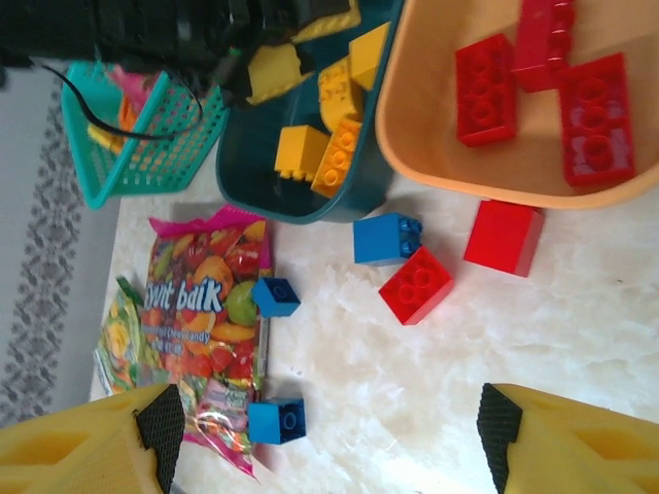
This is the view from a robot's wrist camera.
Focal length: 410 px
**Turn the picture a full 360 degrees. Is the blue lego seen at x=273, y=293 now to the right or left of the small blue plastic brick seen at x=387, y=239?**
left

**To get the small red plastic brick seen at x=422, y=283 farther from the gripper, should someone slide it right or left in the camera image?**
right

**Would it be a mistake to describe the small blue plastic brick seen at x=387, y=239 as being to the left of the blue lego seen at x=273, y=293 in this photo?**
yes

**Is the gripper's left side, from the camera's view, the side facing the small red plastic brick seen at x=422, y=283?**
no

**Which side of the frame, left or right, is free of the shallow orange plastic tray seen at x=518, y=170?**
left

